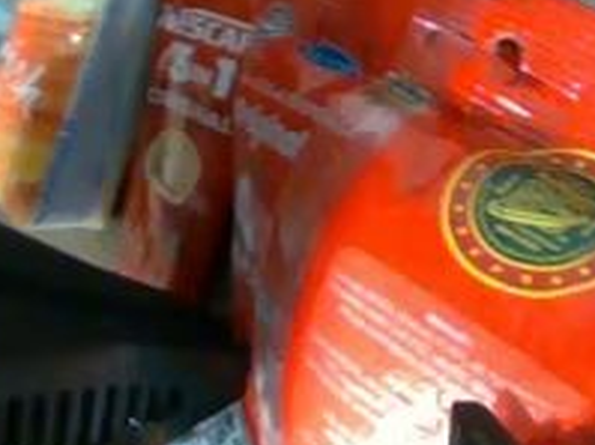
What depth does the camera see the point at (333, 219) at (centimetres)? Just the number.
15.3
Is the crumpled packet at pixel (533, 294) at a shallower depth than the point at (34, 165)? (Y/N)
Y
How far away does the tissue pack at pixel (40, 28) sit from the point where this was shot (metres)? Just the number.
0.214
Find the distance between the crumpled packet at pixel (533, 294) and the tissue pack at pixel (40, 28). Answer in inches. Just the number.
5.2
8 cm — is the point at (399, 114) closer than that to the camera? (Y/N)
N
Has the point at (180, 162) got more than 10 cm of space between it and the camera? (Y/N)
Y
